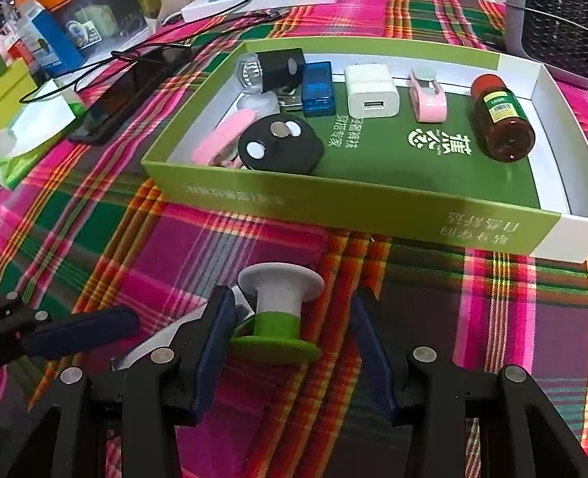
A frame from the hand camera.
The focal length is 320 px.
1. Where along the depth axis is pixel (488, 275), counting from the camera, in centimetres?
12.4 centimetres.
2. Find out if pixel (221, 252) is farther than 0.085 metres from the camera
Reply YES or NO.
YES
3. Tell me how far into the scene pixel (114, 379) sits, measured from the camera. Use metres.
0.072 metres from the camera.
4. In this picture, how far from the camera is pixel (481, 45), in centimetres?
I'd say 22.7 centimetres.
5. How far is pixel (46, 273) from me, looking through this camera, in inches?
It's about 6.7 inches away.
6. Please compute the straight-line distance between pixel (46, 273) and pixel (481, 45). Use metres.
The distance is about 0.419 metres.
